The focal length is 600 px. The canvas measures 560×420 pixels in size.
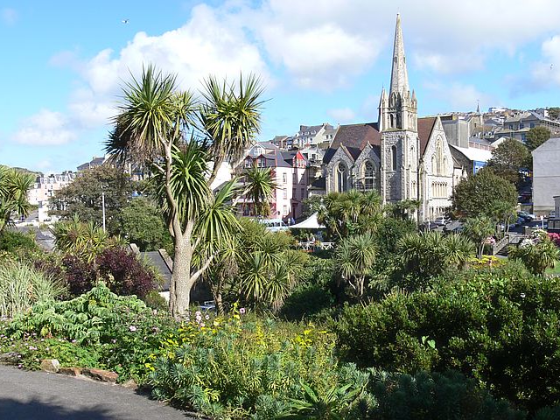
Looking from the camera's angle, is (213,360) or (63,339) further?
(63,339)

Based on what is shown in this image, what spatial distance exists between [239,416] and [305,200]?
212 feet

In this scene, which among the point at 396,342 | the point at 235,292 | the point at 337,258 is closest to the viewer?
the point at 396,342

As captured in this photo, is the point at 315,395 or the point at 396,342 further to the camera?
the point at 396,342

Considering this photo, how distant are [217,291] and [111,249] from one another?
3.90 m

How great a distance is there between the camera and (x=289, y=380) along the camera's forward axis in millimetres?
6566

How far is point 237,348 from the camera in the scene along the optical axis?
23.6 ft

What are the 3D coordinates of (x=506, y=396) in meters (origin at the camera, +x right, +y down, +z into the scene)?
(2.57, 2.12, 6.78)

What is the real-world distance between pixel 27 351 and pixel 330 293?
2052 centimetres

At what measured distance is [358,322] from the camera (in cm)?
827

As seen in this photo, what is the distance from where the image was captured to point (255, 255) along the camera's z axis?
18268 mm

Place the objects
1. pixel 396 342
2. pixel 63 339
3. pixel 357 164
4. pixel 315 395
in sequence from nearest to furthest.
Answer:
1. pixel 315 395
2. pixel 396 342
3. pixel 63 339
4. pixel 357 164

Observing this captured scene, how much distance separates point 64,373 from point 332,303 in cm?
2023

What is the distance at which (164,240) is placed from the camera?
45611 mm

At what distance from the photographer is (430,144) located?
79.2m

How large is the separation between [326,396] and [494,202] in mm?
48520

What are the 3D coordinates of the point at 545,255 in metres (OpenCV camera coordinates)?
(11.42, 1.94, 25.65)

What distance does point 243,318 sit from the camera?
37.6 ft

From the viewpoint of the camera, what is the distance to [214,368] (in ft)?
22.7

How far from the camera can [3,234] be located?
23.7m

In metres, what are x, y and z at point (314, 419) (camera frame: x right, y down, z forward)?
(0.31, 1.90, 5.45)

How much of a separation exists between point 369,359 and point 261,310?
11.5 metres

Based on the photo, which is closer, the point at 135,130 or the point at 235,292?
the point at 135,130
